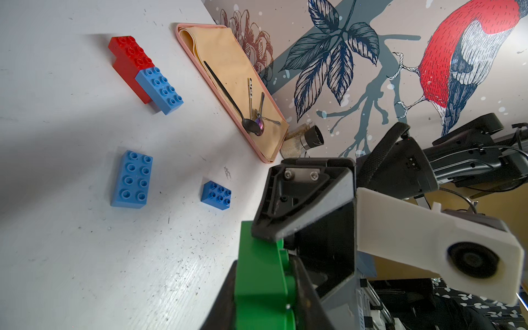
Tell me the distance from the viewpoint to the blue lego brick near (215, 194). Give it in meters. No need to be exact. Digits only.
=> 0.32
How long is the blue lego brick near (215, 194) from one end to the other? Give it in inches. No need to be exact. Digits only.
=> 2
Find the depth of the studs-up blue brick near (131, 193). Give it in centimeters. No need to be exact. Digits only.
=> 22
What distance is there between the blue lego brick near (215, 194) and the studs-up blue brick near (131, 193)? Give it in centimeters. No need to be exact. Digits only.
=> 12
